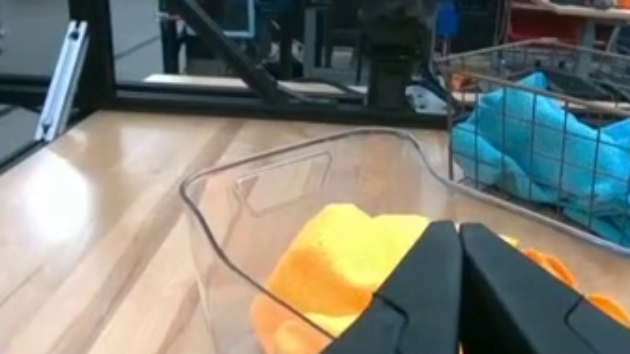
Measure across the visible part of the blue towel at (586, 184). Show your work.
True span ≈ 9.2 cm
Edge pixels: (572, 217), (613, 125)
Span in pixels = √((613 − 572)² + (217 − 125)²) = 101 px
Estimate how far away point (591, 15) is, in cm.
298.5
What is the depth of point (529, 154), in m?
0.547
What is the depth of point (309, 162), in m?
0.631
